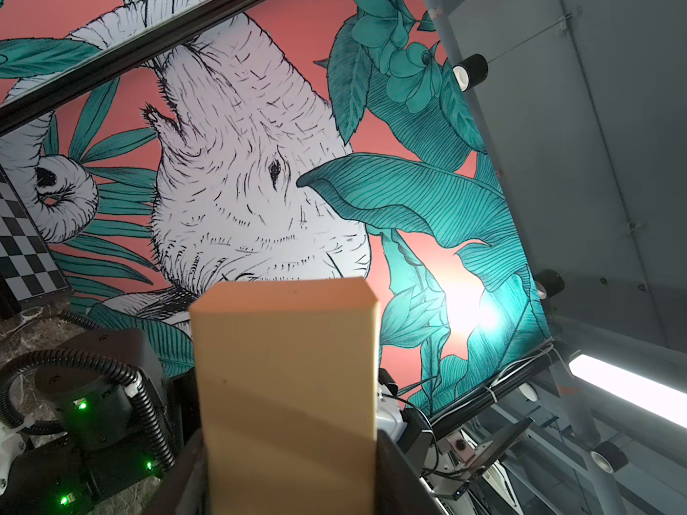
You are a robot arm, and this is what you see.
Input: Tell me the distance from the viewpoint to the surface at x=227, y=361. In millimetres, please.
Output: ~75 mm.
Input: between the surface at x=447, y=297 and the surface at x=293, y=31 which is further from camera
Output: The surface at x=447, y=297.
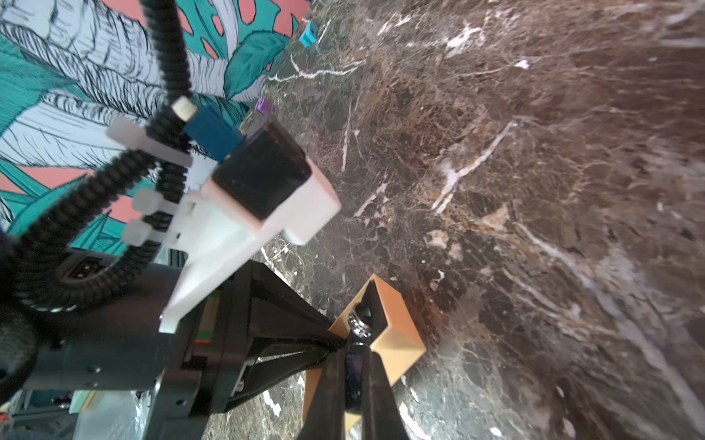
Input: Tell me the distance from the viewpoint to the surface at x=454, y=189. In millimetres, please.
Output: ~165 mm.
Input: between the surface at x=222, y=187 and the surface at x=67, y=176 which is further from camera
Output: The surface at x=67, y=176.
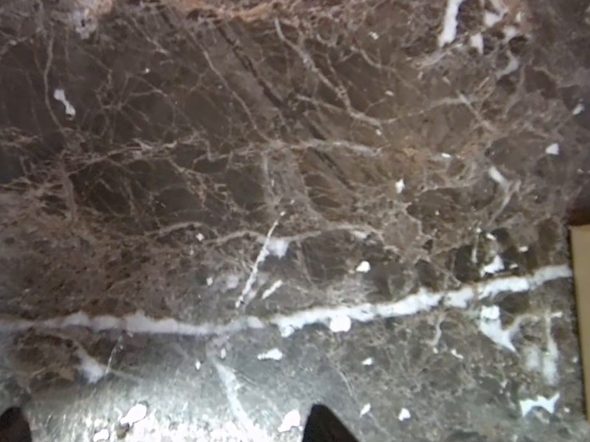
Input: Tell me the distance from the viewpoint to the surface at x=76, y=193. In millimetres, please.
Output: ~120 mm.
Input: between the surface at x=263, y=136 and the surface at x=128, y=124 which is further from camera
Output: The surface at x=263, y=136.
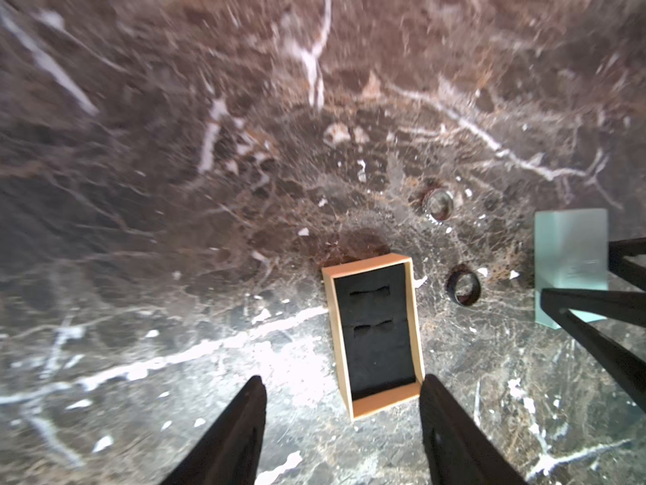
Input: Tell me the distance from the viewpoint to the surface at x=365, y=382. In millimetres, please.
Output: ~161 mm.
